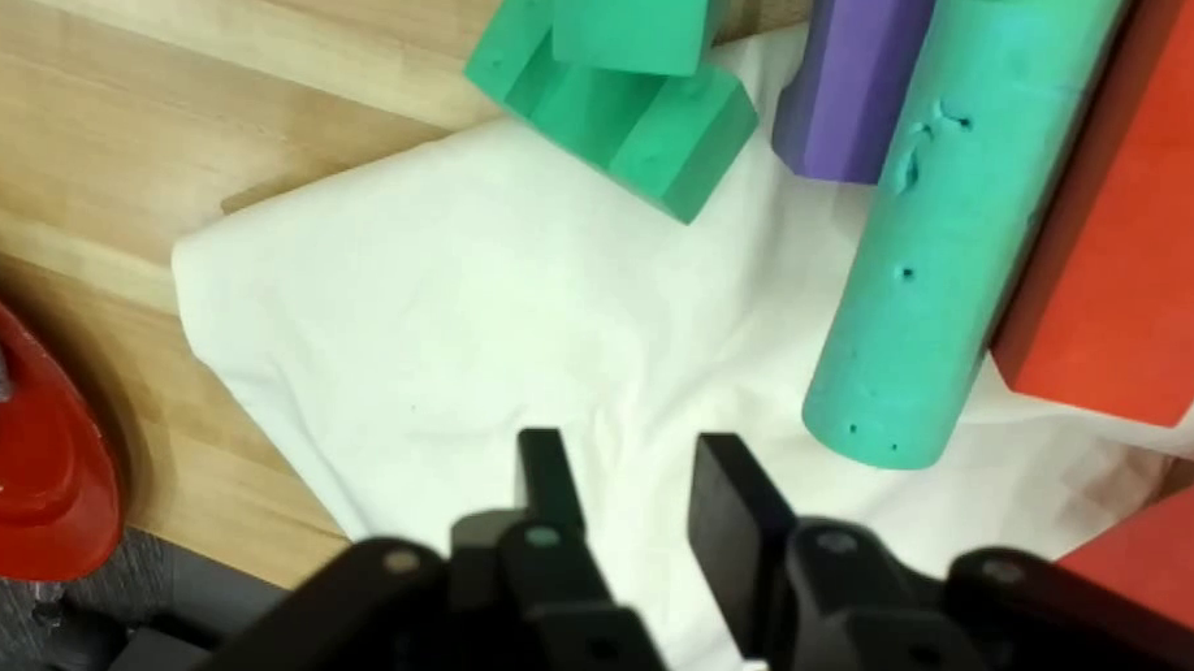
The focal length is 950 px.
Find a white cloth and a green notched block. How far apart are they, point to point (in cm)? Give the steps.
White cloth: at (453, 299), depth ≈ 34.5 cm
Green notched block: at (654, 128), depth ≈ 25.4 cm
Gap in the image plane ≈ 6.6 cm
Depth gap = 34.5 - 25.4 = 9.1 cm
Distance = √(gap in the image plane² + depth gap²) = √(6.6² + 9.1²) = 11.2 cm
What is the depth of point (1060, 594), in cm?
11.4
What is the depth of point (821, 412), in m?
0.253
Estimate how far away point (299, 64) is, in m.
0.344
